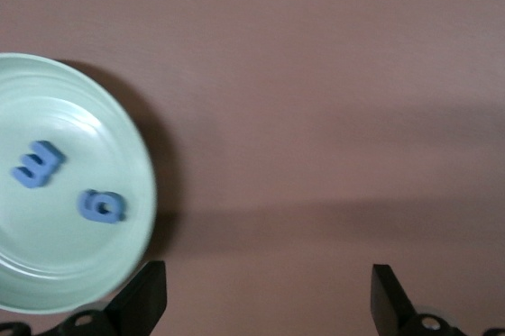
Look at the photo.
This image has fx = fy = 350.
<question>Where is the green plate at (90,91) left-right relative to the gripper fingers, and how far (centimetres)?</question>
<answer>left: 13.8 centimetres</answer>
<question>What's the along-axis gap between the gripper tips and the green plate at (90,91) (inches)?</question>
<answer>approximately 4.0 inches</answer>
